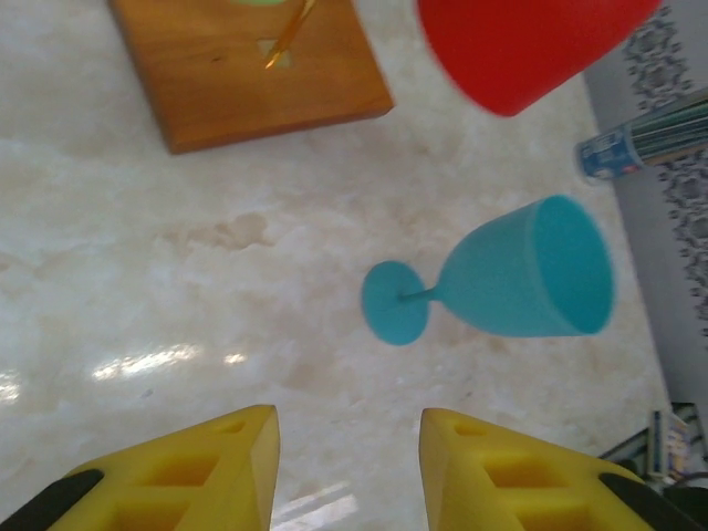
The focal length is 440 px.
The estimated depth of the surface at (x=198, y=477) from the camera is 0.072 metres.
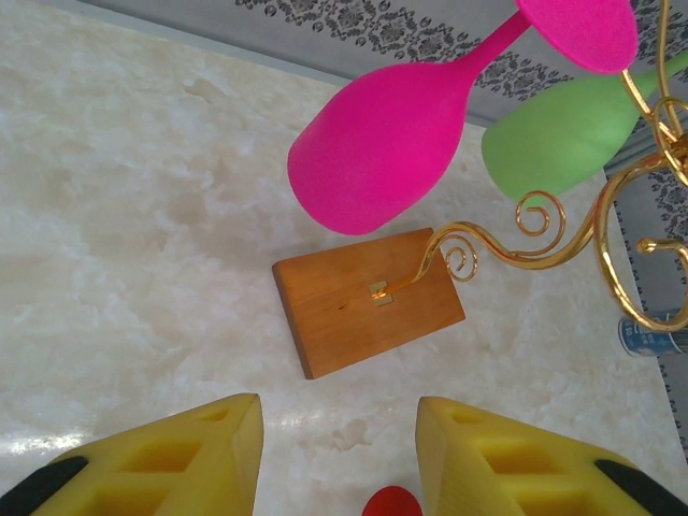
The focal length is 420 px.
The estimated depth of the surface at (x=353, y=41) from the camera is 0.535 metres.
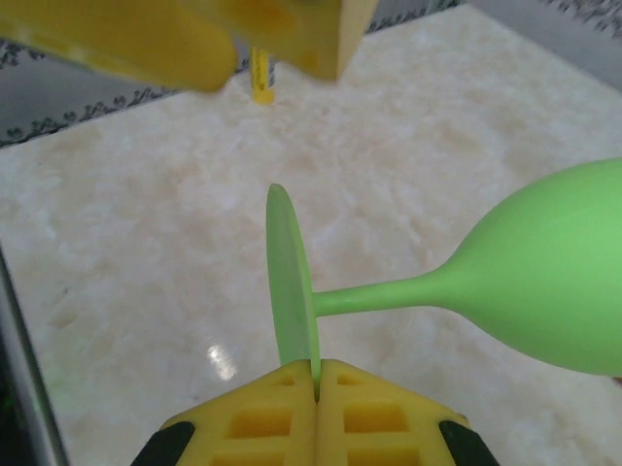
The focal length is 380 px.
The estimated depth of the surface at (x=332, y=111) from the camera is 0.435 metres.
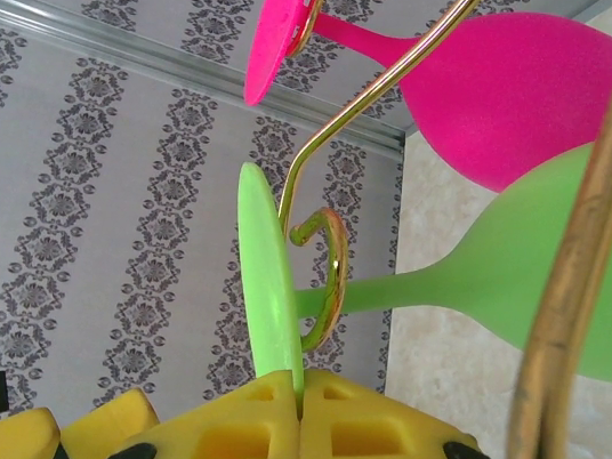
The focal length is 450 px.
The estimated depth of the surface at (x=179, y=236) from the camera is 0.633 metres.
